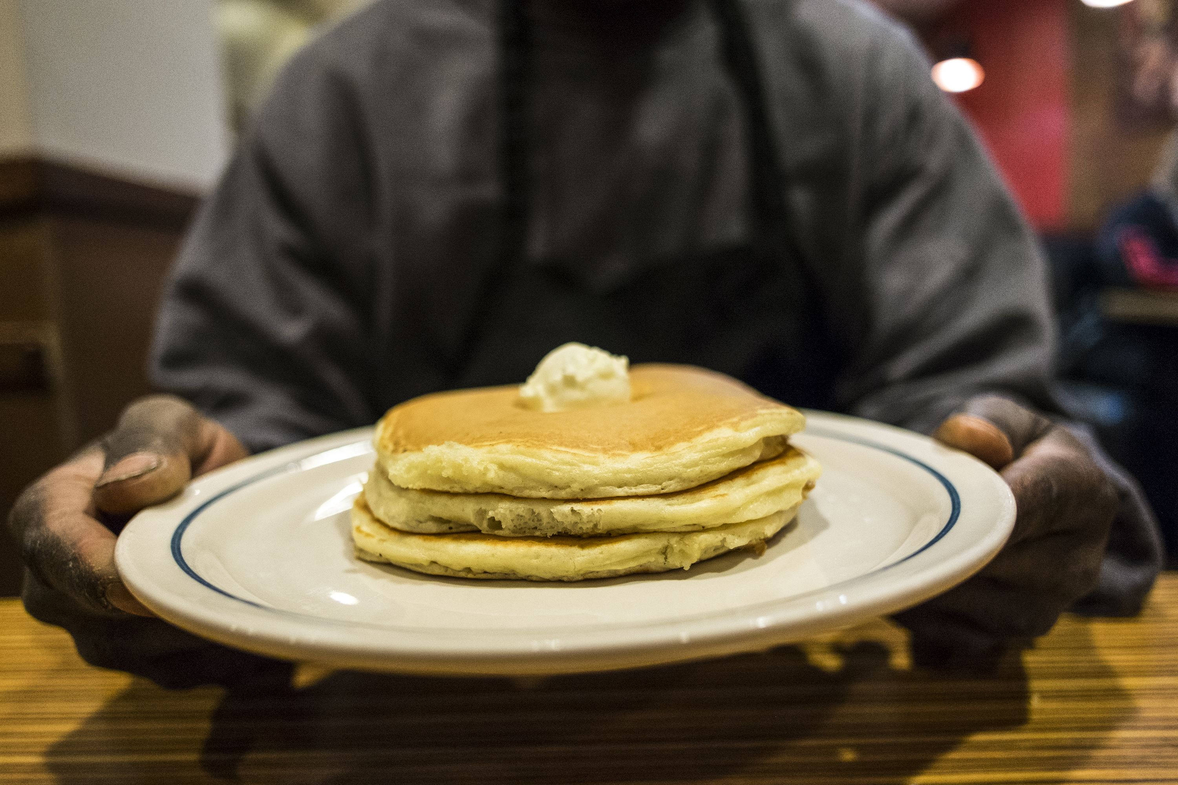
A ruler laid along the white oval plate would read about 24.4 centimeters.
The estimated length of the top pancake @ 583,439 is 13.5 centimeters.
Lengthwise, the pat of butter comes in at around 4.1 centimeters.
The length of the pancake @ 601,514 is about 13.2 centimeters.
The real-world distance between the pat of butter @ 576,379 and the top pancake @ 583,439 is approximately 5.3 centimeters.
